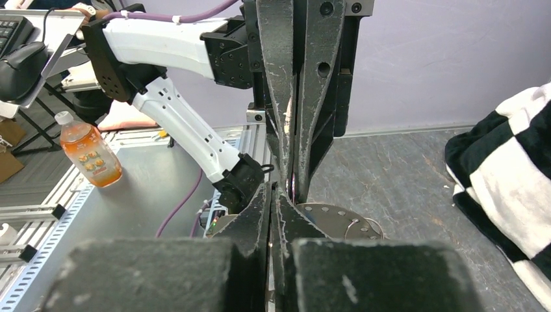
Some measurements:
To centre the orange drink bottle located at 88,153 in the shot, which way should the camera pan, left or right? -> left
If a depth map placed the orange drink bottle located at 88,153 at the distance where the mouse located at 23,62 really is, would the mapped distance for the orange drink bottle located at 88,153 be too low or too high? -> too low
To push the orange drink bottle located at 88,153 off the nearer of the photo's left and right edges, which side of it do I poke, left or right? -> right
